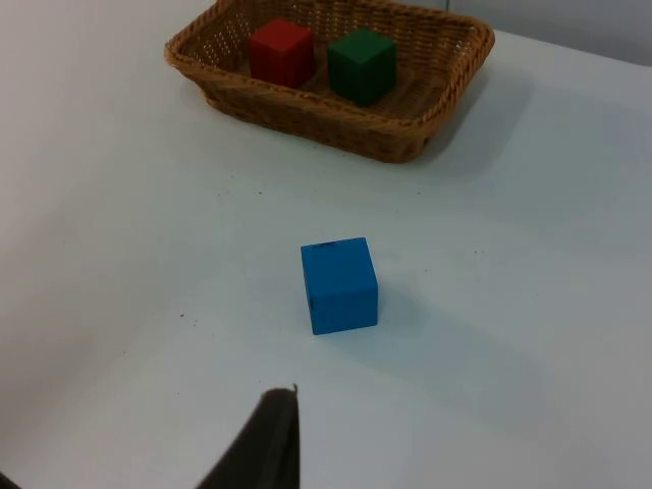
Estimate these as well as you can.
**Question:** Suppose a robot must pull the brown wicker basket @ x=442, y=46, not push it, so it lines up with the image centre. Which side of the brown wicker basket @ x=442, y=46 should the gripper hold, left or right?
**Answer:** left

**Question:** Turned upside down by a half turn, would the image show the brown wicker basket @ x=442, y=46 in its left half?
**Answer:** yes

